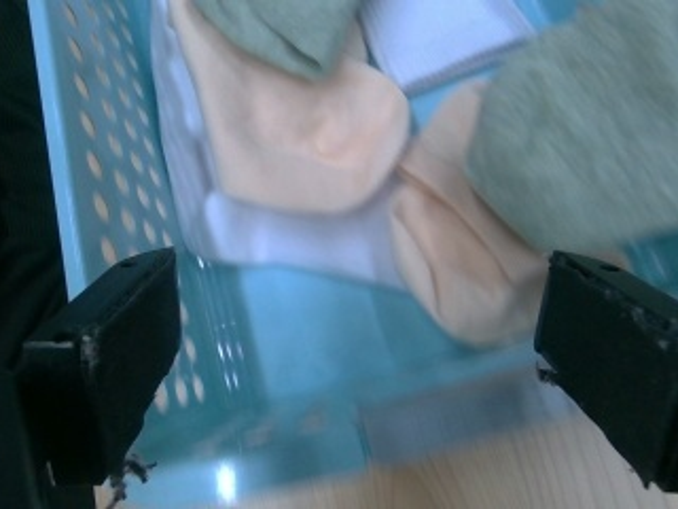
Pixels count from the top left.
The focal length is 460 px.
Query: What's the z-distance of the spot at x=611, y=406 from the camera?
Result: approximately 7.7 cm
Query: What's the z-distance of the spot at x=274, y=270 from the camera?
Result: approximately 19.9 cm
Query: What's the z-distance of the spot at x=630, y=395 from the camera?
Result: approximately 7.3 cm
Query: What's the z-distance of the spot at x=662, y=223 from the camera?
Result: approximately 14.3 cm
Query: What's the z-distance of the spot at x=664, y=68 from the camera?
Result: approximately 14.5 cm
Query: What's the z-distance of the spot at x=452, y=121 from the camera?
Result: approximately 20.5 cm
